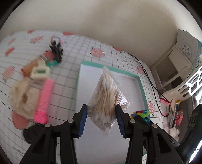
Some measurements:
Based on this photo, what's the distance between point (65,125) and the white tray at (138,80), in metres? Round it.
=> 0.29
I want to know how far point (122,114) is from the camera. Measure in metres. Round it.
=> 0.09
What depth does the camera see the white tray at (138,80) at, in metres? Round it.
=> 0.28
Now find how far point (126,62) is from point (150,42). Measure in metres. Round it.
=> 0.25
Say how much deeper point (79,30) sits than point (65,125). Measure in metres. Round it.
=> 0.28
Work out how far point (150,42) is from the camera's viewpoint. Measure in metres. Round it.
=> 0.36
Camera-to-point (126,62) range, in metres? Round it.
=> 0.36
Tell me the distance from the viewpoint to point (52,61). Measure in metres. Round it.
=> 0.21
